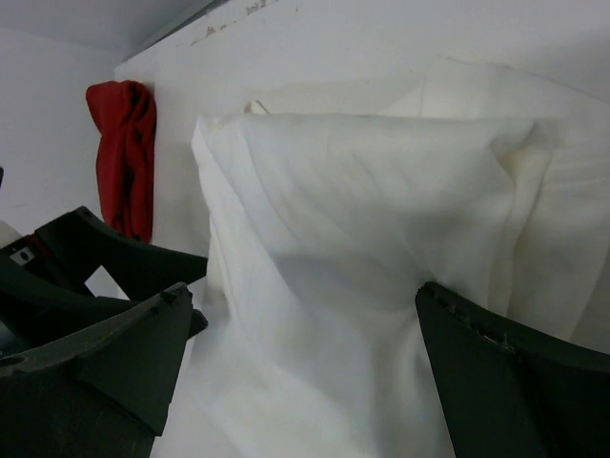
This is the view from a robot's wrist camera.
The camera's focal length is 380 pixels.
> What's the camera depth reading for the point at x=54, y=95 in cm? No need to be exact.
69cm
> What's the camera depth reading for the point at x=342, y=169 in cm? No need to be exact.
15cm
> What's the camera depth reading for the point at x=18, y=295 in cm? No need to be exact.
19cm
